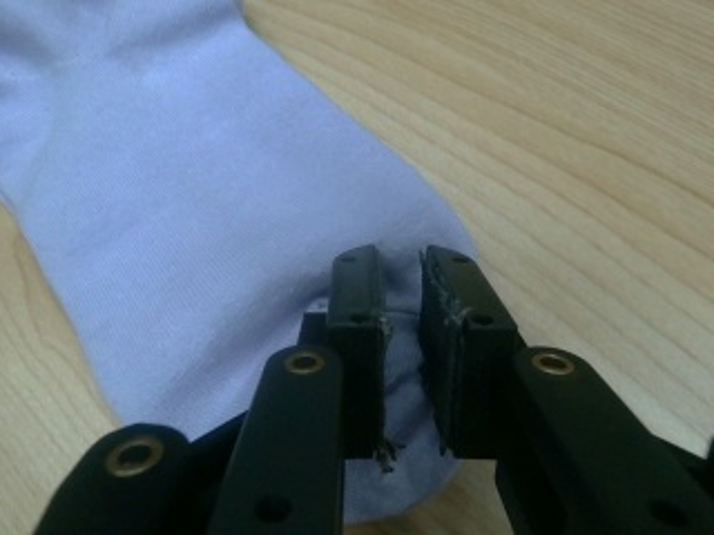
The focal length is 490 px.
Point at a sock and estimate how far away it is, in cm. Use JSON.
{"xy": [190, 181], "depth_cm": 11.5}
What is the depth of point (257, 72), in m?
0.13
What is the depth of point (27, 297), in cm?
12.3
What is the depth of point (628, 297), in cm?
11.7
